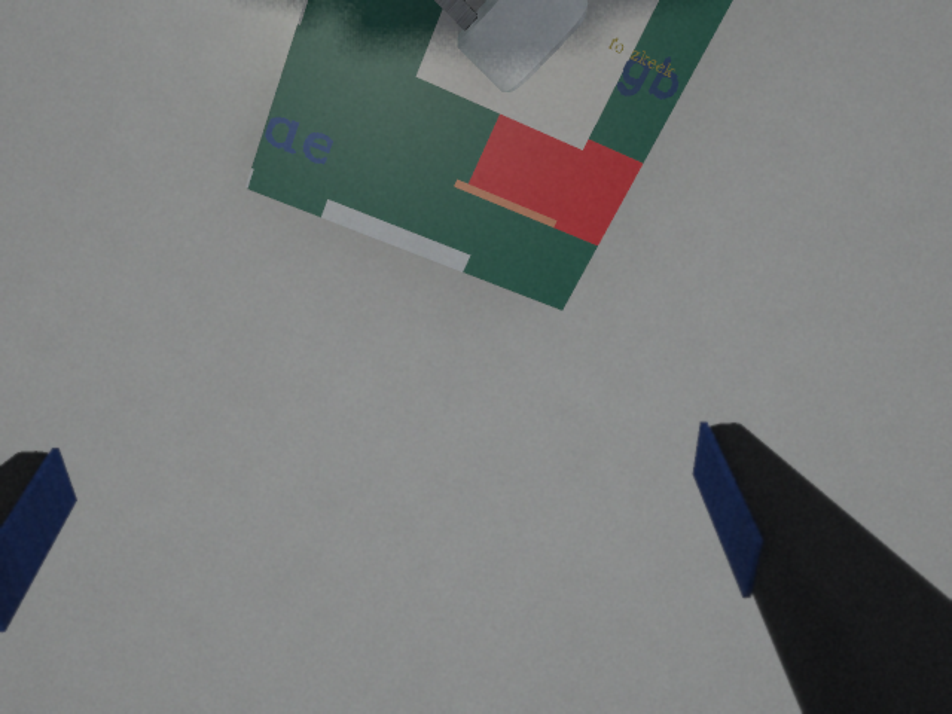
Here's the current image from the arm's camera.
How far is it from the fingertips to the book @ (467, 146) in inches?
Answer: About 8.3 inches straight-line.
How much further along its pointing direction must the tool tip go to reach the level of pixel (115, 191) in inches?
Answer: Pixel (115, 191) is 9.0 inches ahead.
how far left-right is the charger @ (513, 34) relative to the hand
In inches, please.
Answer: Probably 1.2 inches to the right.
left or right of the gripper, pixel (815, 210)?
Answer: I'd say right.
Is the charger @ (513, 34) still farther away than 3.8 inches along the line the tool tip is pointing? Yes or no?
Answer: Yes.
left/right distance from the fingertips to pixel (115, 191)
In inches, please.
Answer: Estimate: 4.7 inches to the left.
